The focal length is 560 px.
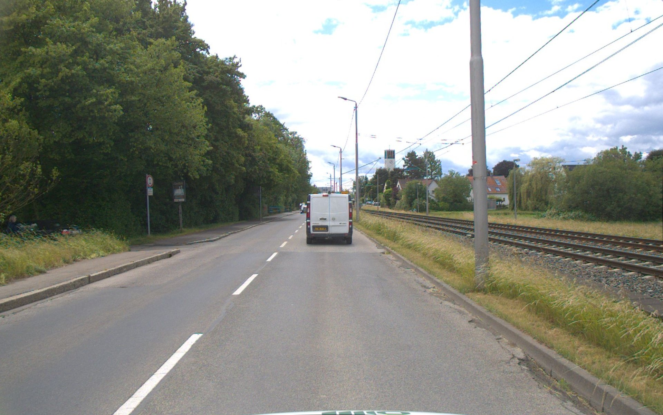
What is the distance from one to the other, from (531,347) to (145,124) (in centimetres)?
2436

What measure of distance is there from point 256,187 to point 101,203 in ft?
83.8

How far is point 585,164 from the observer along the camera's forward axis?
7075 cm

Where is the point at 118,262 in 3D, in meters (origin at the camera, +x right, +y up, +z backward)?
(-6.14, -1.55, -15.65)

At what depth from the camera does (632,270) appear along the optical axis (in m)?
12.9

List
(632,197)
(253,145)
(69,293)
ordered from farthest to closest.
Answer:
(632,197), (253,145), (69,293)

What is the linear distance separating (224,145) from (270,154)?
22.4 meters

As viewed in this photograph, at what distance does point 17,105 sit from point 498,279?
63.1 feet

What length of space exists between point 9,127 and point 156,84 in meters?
10.2

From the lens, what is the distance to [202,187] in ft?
129

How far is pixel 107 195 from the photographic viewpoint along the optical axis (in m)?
27.9

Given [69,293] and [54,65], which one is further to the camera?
[54,65]

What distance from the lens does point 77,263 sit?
51.4ft

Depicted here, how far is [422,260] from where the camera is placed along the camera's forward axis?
14303 millimetres

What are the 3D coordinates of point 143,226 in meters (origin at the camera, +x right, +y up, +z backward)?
(-12.02, -1.32, -34.66)

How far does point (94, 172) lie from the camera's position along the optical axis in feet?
84.5

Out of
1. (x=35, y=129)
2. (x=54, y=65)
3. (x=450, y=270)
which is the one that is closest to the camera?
(x=450, y=270)

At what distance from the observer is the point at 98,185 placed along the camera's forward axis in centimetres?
2791

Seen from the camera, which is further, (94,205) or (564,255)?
(94,205)

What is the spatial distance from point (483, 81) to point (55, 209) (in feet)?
81.2

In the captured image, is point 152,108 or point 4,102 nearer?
point 4,102

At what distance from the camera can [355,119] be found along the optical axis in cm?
4160

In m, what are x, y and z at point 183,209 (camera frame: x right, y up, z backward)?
(-10.40, -0.32, -37.71)
